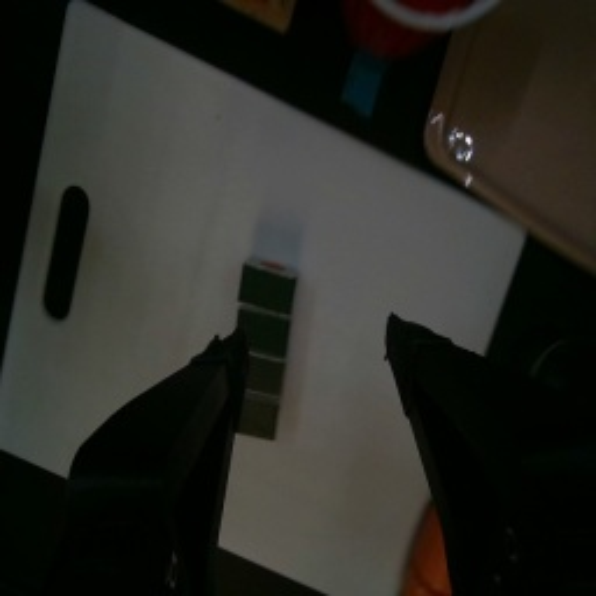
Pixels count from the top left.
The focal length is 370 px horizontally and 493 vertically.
**Question:** Is the spot at pixel (431, 26) nearer to the point the photo was taken from than the spot at pixel (306, 261)?
**Answer:** Yep.

**Question:** From the camera's point of view, is the spot at pixel (52, 226) or the spot at pixel (268, 294) farther away? Use a full sentence.
**Answer:** Of the spot at pixel (268, 294) and the spot at pixel (52, 226), the one farther from the camera is the spot at pixel (52, 226).

**Question:** Tell me the distance from the camera to the spot at pixel (61, 457). Use a full sentence.
**Answer:** Relative to the camera, the spot at pixel (61, 457) sits at a depth of 29.9 cm.

**Question:** What's the distance to the spot at pixel (201, 89) from the camera position? Use a full sentence.
**Answer:** Relative to the camera, the spot at pixel (201, 89) sits at a depth of 26.6 cm.

